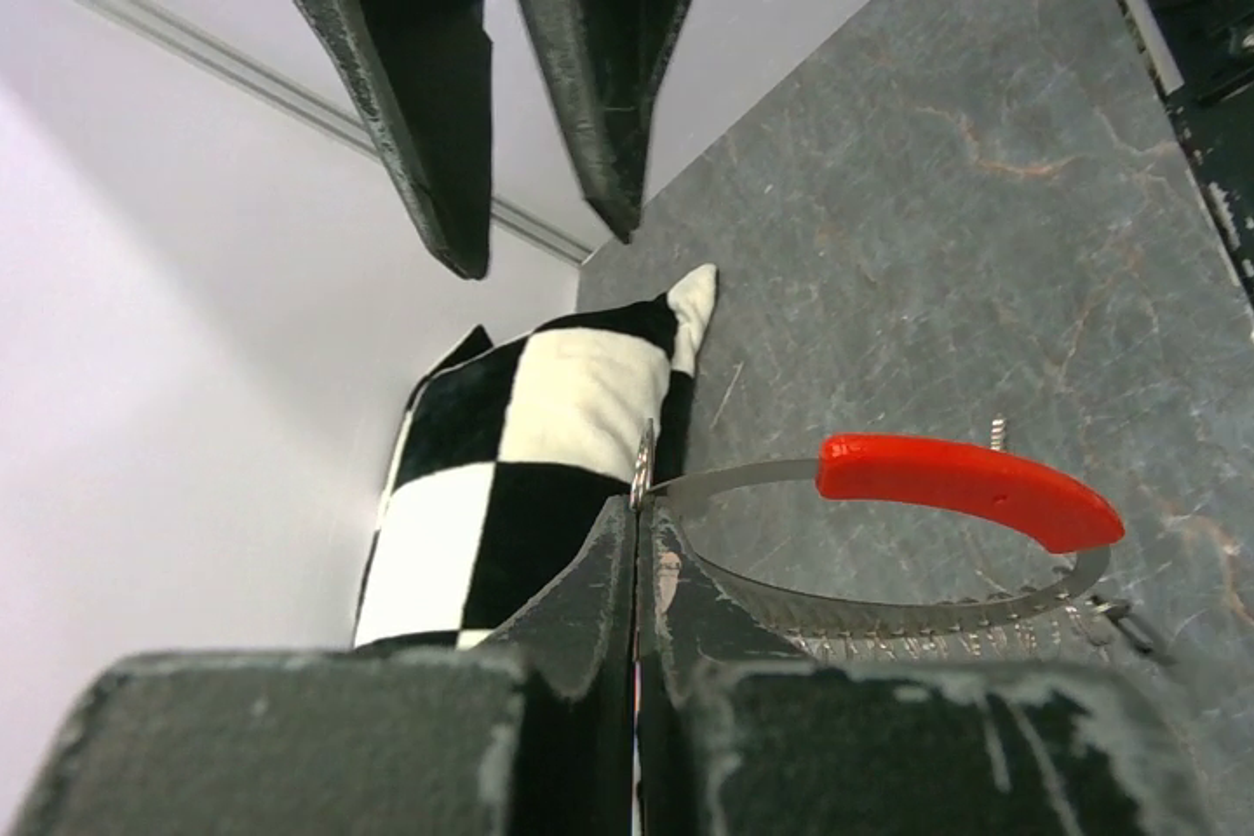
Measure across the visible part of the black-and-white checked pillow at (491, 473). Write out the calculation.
Real size ≈ 45.4 cm
Edge pixels: (362, 583), (715, 283)
Size in the image = √((715 - 362)² + (583 - 283)²) = 463 px
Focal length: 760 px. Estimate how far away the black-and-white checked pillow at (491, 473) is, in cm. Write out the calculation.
Distance from the camera = focal length · real size / size in the image = 760 · 45.4 / 463 = 74.5 cm
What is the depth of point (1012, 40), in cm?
57.6
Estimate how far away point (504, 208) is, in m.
1.073
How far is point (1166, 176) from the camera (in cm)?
43.9
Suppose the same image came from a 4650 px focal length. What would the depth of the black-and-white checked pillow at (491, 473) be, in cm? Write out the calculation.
Distance from the camera = focal length · real size / size in the image = 4650 · 45.4 / 463 = 456.0 cm
